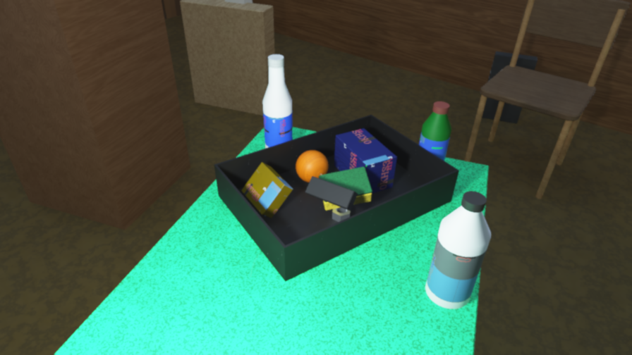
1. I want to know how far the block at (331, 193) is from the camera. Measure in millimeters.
776 mm
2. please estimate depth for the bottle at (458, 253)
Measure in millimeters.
609 mm
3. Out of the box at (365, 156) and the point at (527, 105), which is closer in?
the box at (365, 156)
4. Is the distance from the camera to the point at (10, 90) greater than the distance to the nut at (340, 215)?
yes
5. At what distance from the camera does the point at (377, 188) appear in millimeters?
892 mm
